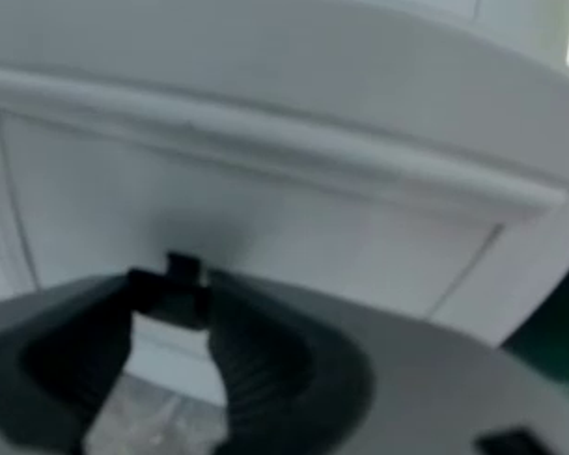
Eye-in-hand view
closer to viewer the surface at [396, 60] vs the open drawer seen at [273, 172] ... the surface at [396, 60]
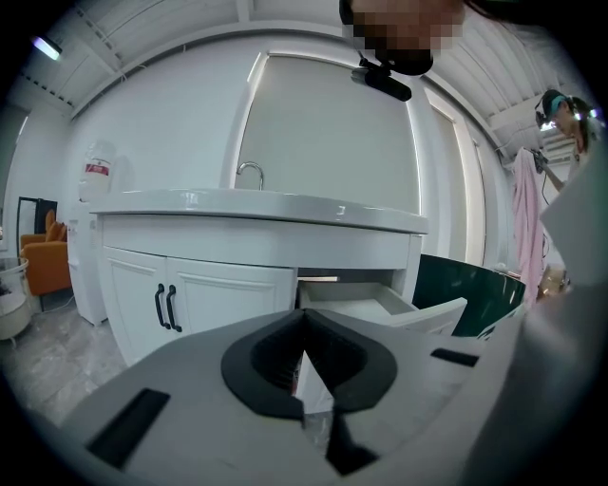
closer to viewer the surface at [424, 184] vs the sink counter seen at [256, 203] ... the sink counter seen at [256, 203]
